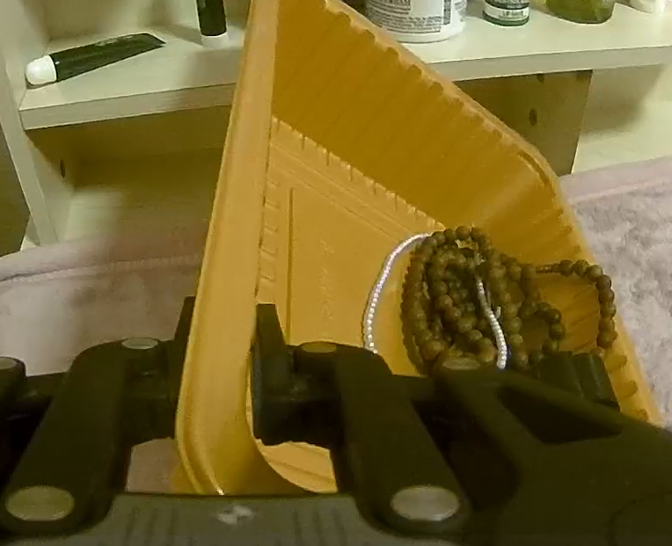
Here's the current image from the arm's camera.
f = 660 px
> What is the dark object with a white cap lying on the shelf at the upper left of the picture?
It is a dark squeeze tube with a white cap.
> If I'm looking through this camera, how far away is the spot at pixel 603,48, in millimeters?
361 mm
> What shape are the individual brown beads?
Round, like small balls
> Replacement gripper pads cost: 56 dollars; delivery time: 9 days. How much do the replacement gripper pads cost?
The replacement gripper pads cost 56 dollars.
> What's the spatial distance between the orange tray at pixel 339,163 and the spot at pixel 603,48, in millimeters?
180 mm
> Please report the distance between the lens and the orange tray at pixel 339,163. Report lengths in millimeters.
349 mm
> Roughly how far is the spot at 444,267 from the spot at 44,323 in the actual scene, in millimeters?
215 mm
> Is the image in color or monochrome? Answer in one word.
Color
